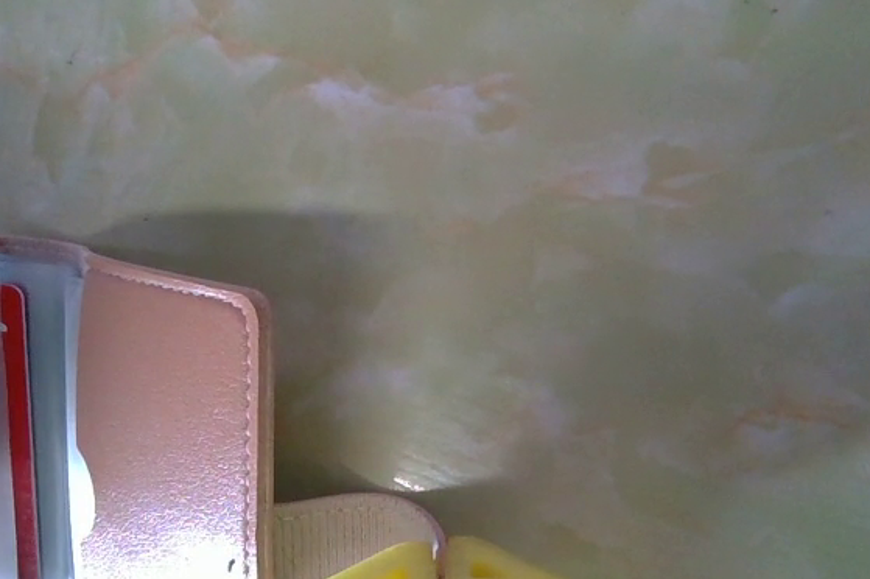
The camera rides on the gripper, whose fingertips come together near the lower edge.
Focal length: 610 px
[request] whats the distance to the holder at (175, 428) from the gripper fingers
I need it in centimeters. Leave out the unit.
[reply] 5.8
